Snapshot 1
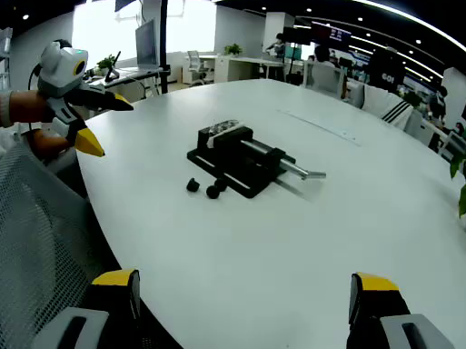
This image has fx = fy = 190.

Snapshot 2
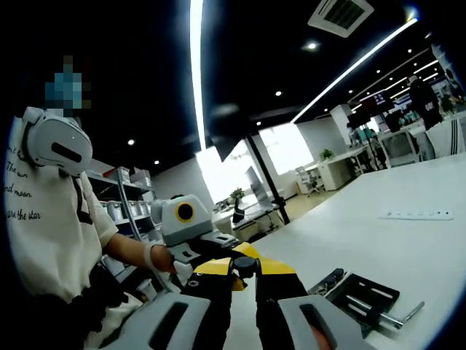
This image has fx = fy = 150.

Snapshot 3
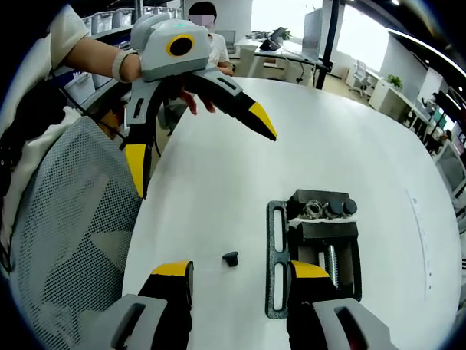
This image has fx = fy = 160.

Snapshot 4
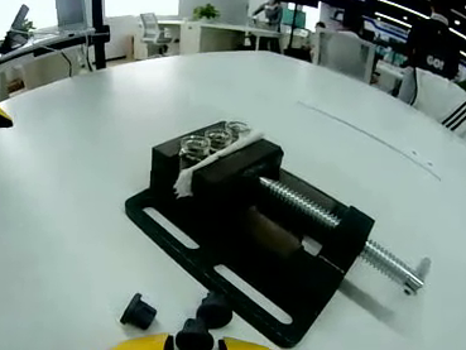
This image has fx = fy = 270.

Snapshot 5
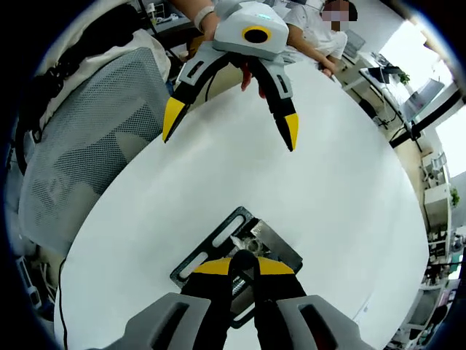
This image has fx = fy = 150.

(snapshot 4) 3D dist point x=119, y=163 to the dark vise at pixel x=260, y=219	0.151 meters
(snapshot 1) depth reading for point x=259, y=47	5.307 meters
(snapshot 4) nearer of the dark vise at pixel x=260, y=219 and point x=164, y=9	The dark vise at pixel x=260, y=219
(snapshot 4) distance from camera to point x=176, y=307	0.131 meters
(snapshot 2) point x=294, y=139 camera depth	5.451 meters
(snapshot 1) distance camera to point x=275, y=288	0.164 meters
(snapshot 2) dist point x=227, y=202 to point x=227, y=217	1.583 meters
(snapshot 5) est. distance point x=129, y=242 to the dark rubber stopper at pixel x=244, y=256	0.190 meters
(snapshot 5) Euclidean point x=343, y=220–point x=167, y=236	0.304 meters
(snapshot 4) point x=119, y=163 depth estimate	0.240 meters
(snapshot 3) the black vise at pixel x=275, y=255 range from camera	0.170 meters
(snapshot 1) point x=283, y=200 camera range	0.267 meters
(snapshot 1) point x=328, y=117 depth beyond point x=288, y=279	0.445 meters
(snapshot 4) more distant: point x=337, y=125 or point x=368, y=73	Point x=368, y=73
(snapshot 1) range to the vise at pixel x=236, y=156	0.305 meters
